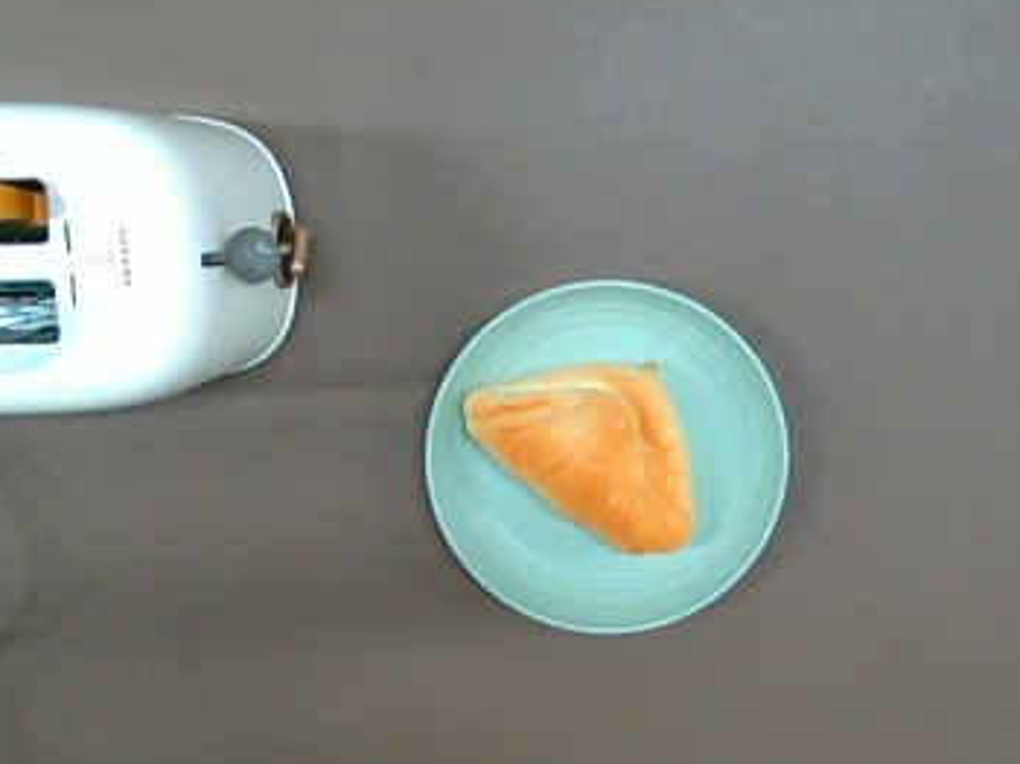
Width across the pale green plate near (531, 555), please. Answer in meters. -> 0.200 m
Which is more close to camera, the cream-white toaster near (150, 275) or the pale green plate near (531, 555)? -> the cream-white toaster
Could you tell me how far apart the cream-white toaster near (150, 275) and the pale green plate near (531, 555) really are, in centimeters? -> 27.1 cm
